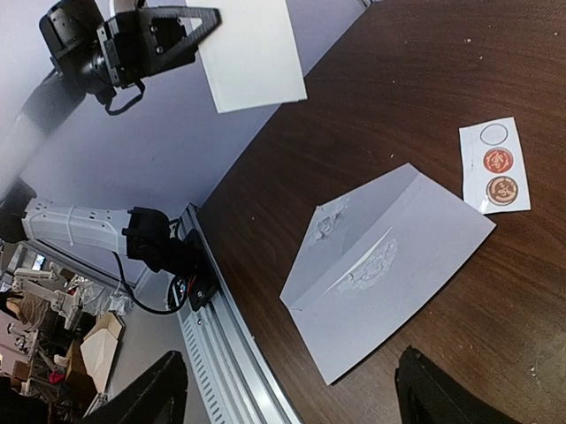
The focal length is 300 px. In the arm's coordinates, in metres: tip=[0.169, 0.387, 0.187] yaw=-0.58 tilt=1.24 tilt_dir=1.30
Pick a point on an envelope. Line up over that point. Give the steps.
Envelope: pixel (384, 245)
Where the gripper would land: (438, 383)
Gap right in the image ≈ -0.022 m
Gap up in the image ≈ 0.147 m
Image right, in the arm's axes = (cos(yaw), sin(yaw)) = (cos(-0.58), sin(-0.58)) = (0.836, -0.548)
Image up, in the arm's axes = (-sin(yaw), cos(yaw)) = (0.548, 0.836)
Move = gap right × image right + gap up × image up = -0.022 × (0.836, -0.548) + 0.147 × (0.548, 0.836) = (0.062, 0.135) m
Goal = tip + move = (0.169, 0.387) + (0.062, 0.135) = (0.231, 0.522) m
Length of the move = √(0.062² + 0.135²) = 0.149 m
Lined up to begin with (within 0.02 m)? 0.149 ≥ 0.02, so no
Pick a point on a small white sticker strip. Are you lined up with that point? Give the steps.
Small white sticker strip: pixel (496, 187)
Where the gripper would land: (438, 383)
Gap right in the image ≈ 0.107 m
Gap up in the image ≈ 0.151 m
Image right, in the arm's axes = (cos(yaw), sin(yaw)) = (cos(-0.58), sin(-0.58)) = (0.836, -0.548)
Image up, in the arm's axes = (-sin(yaw), cos(yaw)) = (0.548, 0.836)
Move = gap right × image right + gap up × image up = 0.107 × (0.836, -0.548) + 0.151 × (0.548, 0.836) = (0.172, 0.068) m
Goal = tip + move = (0.169, 0.387) + (0.172, 0.068) = (0.341, 0.455) m
Length of the move = √(0.172² + 0.068²) = 0.185 m
Lined up (within 0.02 m)? 0.185 ≥ 0.02, so no
